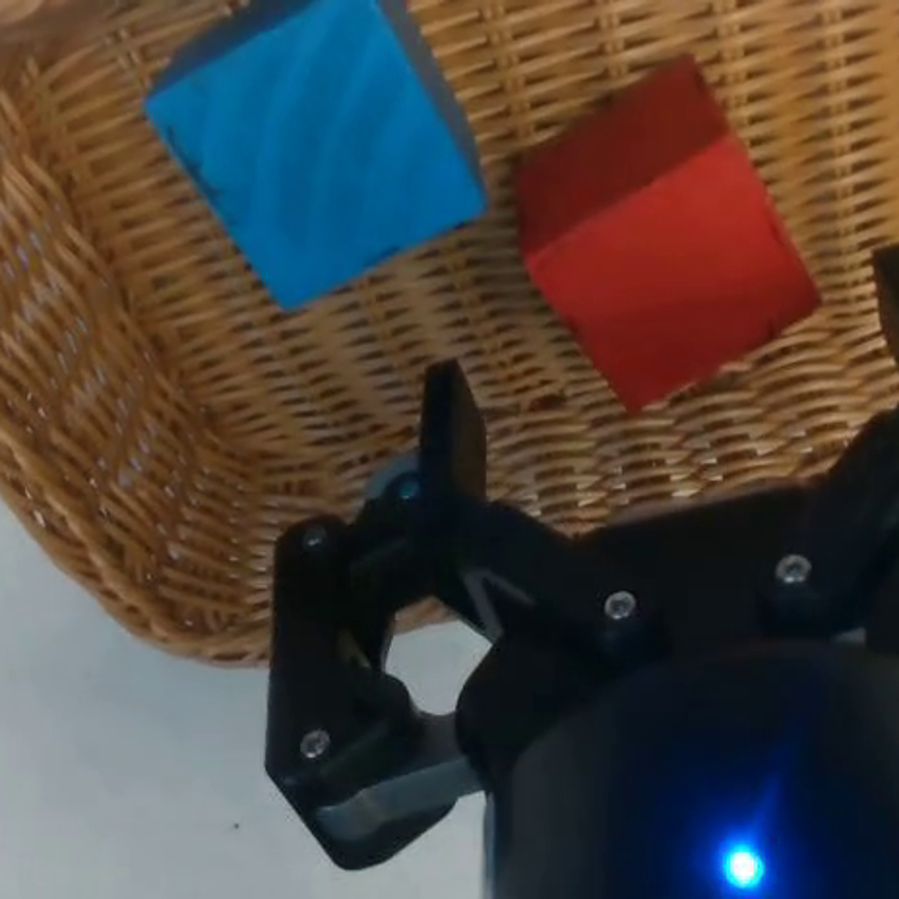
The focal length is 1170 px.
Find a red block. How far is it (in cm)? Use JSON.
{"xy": [665, 237], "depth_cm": 24.6}
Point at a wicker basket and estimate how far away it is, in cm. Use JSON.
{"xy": [57, 388], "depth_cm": 28.6}
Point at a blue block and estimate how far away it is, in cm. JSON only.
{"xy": [314, 142], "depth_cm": 23.6}
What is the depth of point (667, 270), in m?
0.251
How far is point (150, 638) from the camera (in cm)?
32.1
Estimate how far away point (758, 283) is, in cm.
25.3
